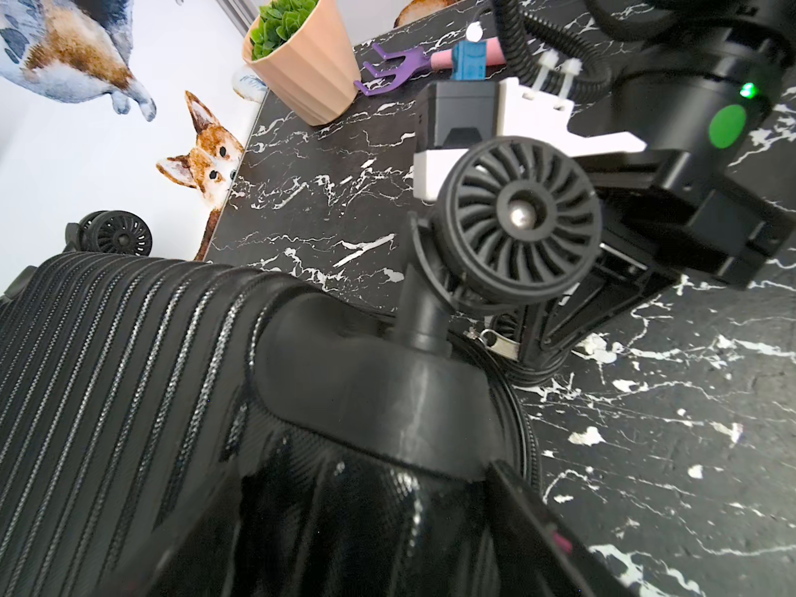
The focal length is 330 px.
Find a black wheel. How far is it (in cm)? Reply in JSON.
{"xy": [516, 216], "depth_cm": 9.9}
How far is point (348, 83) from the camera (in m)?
0.46
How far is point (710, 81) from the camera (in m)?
0.13
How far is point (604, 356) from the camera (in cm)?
24.0
